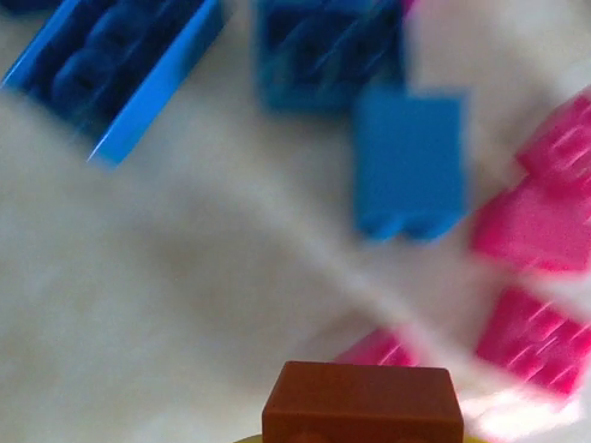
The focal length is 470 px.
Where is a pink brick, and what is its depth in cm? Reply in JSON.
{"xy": [535, 341], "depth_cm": 15.7}
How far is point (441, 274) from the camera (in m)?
0.173
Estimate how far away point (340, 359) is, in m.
0.168
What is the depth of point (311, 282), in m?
0.168
